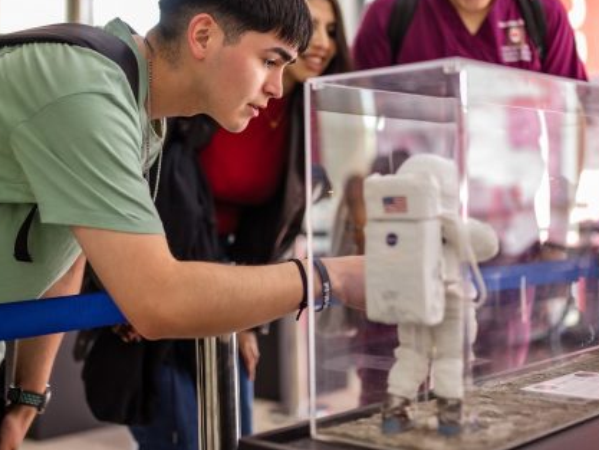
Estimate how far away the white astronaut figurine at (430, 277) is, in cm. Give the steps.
Opposite edges: (432, 155), (441, 433)
Physical size: about 30.8 cm
Size in pixels = sqrt((441 - 432)^2 + (433 - 155)^2) = 278 px
Focal length: about 940 px
Distance from the camera = focal length * physical size / size in pixels = 940 * 30.8 / 278 = 104.1 cm
